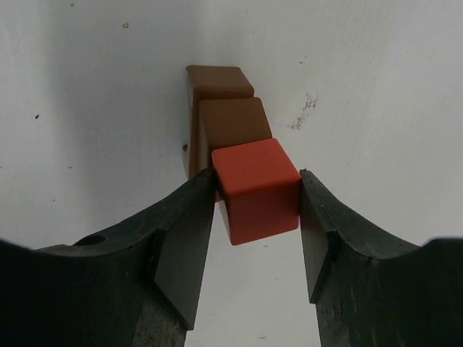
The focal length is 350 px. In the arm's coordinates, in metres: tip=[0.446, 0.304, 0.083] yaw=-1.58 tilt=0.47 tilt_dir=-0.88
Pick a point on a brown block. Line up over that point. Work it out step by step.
Brown block: pixel (229, 122)
Where the gripper would land: (255, 177)
Offset right in the image ~ -0.005 m
Offset up in the image ~ 0.016 m
Image right, in the arm's axes = (cos(yaw), sin(yaw)) = (cos(-1.58), sin(-1.58)) = (-0.009, -1.000)
Image up, in the arm's axes = (-sin(yaw), cos(yaw)) = (1.000, -0.009)
Move = offset right * image right + offset up * image up = -0.005 * (-0.009, -1.000) + 0.016 * (1.000, -0.009) = (0.016, 0.005) m
New position = tip + move = (0.446, 0.304) + (0.016, 0.005) = (0.462, 0.309) m
Length of the move = sqrt(0.016**2 + 0.005**2) = 0.017 m
Already lined up (within 0.02 m)? 0.017 < 0.02, so yes
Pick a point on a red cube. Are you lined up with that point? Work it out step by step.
Red cube: pixel (258, 177)
Where the gripper would land: (255, 177)
Offset right in the image ~ -0.003 m
Offset up in the image ~ 0.011 m
Image right, in the arm's axes = (cos(yaw), sin(yaw)) = (cos(-1.58), sin(-1.58)) = (-0.009, -1.000)
Image up, in the arm's axes = (-sin(yaw), cos(yaw)) = (1.000, -0.009)
Move = offset right * image right + offset up * image up = -0.003 * (-0.009, -1.000) + 0.011 * (1.000, -0.009) = (0.011, 0.003) m
New position = tip + move = (0.446, 0.304) + (0.011, 0.003) = (0.457, 0.307) m
Length of the move = sqrt(0.011**2 + 0.003**2) = 0.011 m
Lined up (within 0.02 m)? 0.011 < 0.02, so yes
